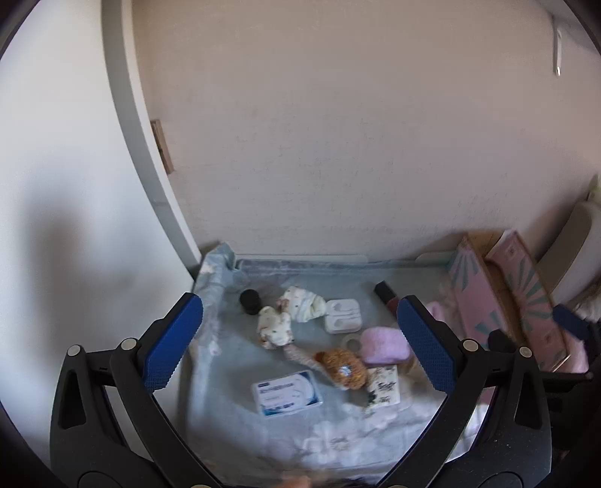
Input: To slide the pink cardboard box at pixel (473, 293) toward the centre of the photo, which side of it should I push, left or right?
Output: right
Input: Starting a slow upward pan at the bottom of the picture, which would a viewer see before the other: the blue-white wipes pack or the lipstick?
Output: the blue-white wipes pack
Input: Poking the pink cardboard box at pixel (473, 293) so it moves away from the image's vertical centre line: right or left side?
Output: left
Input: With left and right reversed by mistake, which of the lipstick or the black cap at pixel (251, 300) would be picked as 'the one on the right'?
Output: the black cap
